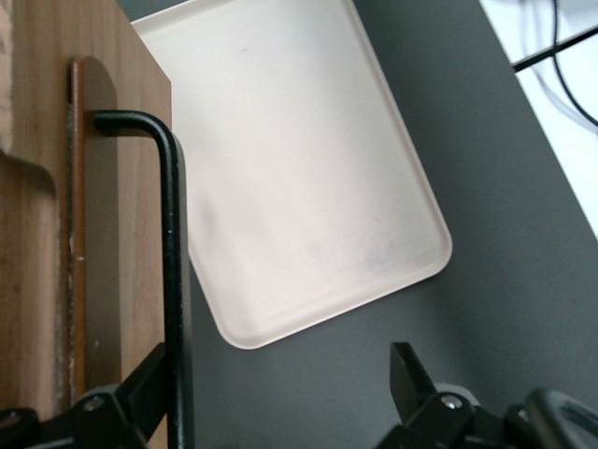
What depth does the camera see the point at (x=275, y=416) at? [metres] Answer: 0.385 meters
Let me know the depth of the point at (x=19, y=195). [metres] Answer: 0.117 meters
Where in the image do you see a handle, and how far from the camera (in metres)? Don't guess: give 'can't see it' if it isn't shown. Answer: (x=171, y=262), 0.133 meters
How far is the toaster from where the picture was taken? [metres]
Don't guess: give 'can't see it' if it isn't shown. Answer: can't see it
